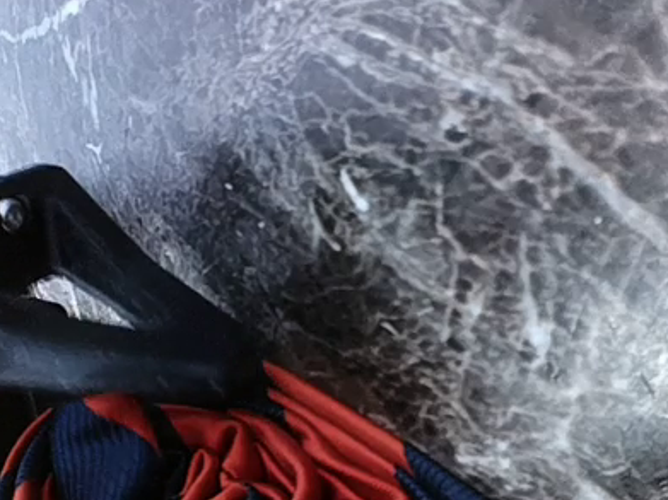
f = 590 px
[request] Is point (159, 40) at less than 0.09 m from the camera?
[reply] No
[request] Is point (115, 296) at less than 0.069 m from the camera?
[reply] No
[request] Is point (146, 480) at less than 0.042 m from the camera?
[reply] No
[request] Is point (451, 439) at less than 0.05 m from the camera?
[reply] No
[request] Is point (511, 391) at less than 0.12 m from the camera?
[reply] Yes
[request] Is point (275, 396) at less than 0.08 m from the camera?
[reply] No
